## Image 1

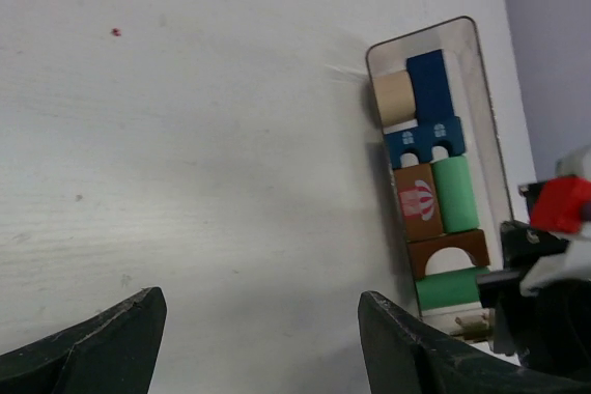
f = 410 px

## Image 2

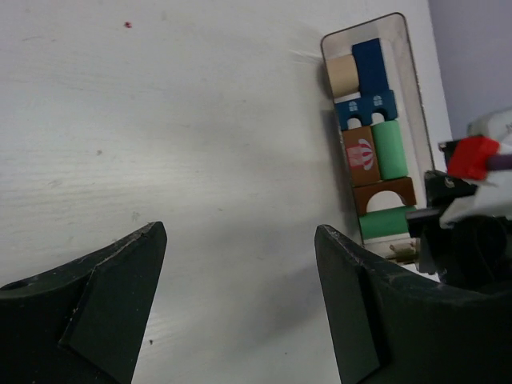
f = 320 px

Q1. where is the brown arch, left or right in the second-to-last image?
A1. right

